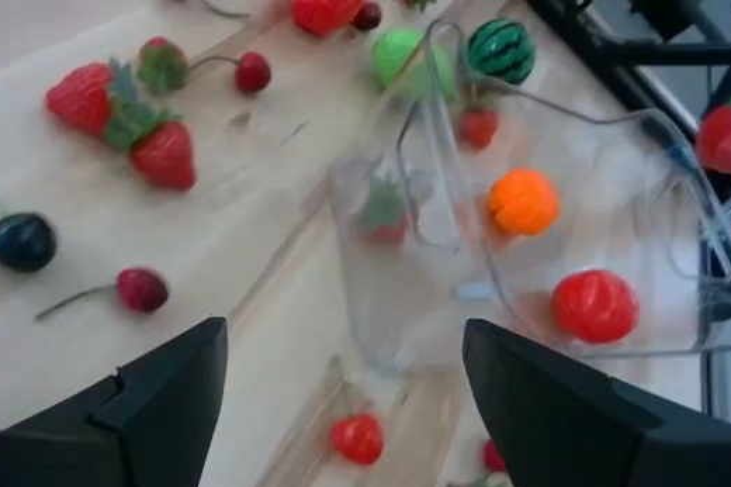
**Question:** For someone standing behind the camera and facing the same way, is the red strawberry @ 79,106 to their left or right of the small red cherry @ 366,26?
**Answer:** Left

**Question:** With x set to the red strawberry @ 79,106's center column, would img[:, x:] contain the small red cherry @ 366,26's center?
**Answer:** Yes

